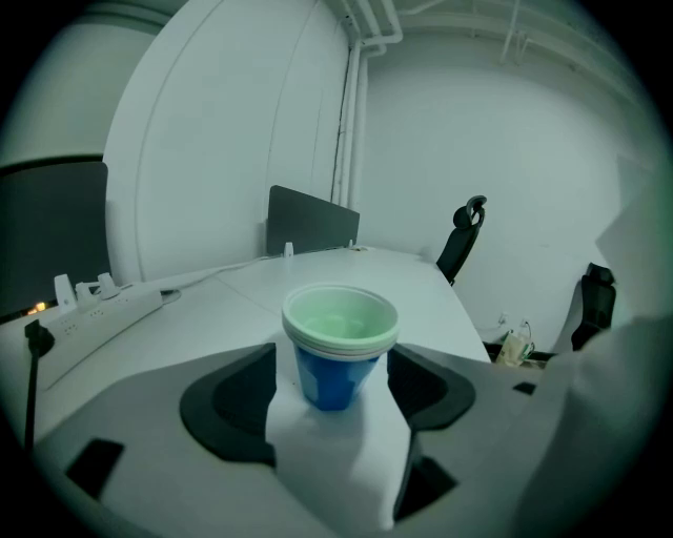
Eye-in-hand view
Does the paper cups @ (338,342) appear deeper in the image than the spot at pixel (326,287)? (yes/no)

no

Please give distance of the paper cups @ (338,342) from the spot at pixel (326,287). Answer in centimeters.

around 4.5 cm

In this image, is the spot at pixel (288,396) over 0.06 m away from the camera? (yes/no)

yes

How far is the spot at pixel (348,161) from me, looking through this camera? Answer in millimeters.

around 958 mm

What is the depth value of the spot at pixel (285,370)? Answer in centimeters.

around 13.5 cm

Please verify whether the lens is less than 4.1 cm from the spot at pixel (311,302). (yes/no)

no

